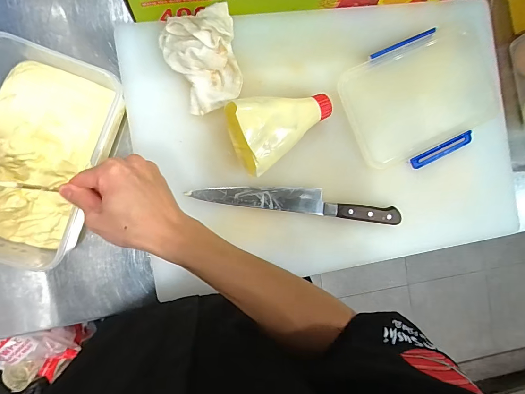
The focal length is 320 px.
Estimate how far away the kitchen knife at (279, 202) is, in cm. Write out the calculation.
Opposite edges: (188, 191), (401, 217)
Physical size parallel to the image plane ≈ 31.4 cm
Apparent size = √((401 − 188)² + (217 − 191)²) = 215 px
Distance = focal length × physical size ÷ apparent size = 320 × 31.4 ÷ 215 = 46.7 cm
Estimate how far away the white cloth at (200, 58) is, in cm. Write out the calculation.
Opposite edges: (187, 15), (215, 109)
Physical size parallel to the image plane ≈ 13.2 cm
Apparent size = √((215 − 187)² + (109 − 15)²) = 98 px
Distance = focal length × physical size ÷ apparent size = 320 × 13.2 ÷ 98 = 43.1 cm
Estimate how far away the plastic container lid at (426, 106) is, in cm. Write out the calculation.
Opposite edges: (348, 121), (484, 62)
Physical size parallel to the image plane ≈ 22.7 cm
Apparent size = √((484 − 348)² + (121 − 62)²) = 148 px
Distance = focal length × physical size ÷ apparent size = 320 × 22.7 ÷ 148 = 49.1 cm
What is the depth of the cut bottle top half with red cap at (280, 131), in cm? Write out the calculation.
Opposite edges: (224, 111), (332, 111)
Physical size parallel to the image plane ≈ 14.6 cm
Apparent size = 332 − 224 = 108 px
Distance = focal length × physical size ÷ apparent size = 320 × 14.6 ÷ 108 = 43.3 cm
